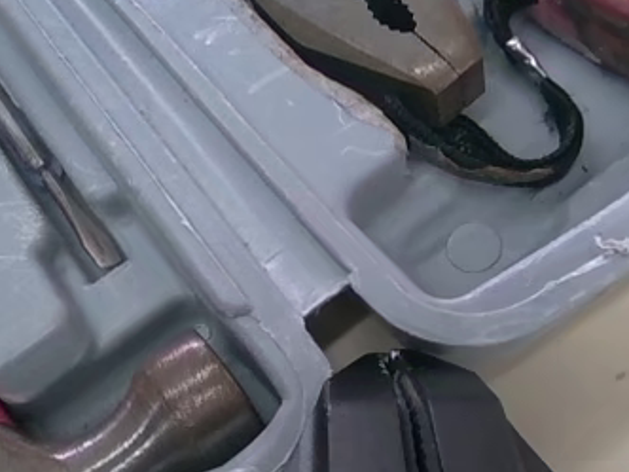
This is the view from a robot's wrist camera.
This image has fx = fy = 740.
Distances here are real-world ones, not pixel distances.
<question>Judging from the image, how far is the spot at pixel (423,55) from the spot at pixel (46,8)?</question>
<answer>About 6.5 cm</answer>
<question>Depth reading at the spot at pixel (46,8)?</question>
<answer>About 13.0 cm</answer>
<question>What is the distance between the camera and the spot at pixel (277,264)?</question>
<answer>About 10.0 cm</answer>
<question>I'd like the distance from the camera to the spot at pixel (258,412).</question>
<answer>About 9.7 cm</answer>
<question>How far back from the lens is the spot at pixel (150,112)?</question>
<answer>About 11.7 cm</answer>
